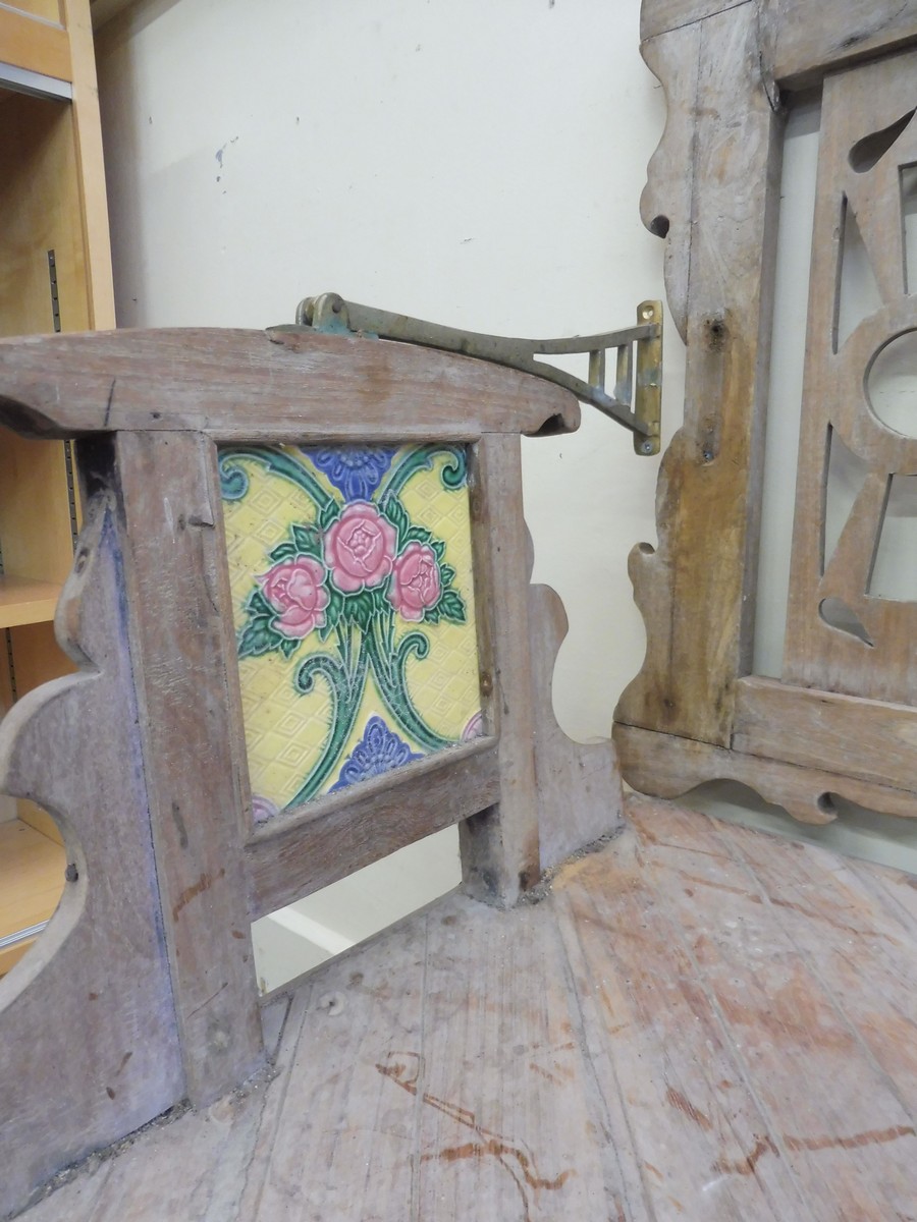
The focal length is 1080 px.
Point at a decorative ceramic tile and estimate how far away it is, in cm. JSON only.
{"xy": [348, 610], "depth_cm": 47.1}
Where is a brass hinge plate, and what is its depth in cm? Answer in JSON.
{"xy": [522, 355], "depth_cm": 54.8}
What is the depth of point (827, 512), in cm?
64.1
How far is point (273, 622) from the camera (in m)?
0.442
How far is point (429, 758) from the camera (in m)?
0.509
